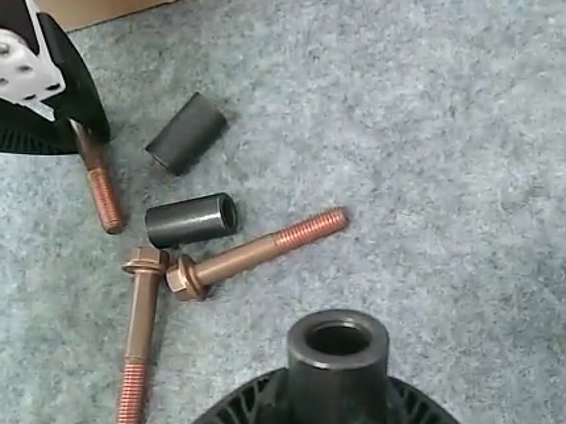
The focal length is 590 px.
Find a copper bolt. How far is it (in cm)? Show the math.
Position in the image: (191, 279)
Edges: (169, 283), (343, 230)
Apparent size = √((343 - 169)² + (283 - 230)²) = 182 px
Physical size ≈ 7.2 cm
Depth = focal length × physical size / apparent size = 590 × 7.2 / 182 = 23.3 cm
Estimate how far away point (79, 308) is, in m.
0.261
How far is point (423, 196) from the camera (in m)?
0.238
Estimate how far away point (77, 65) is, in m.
0.244
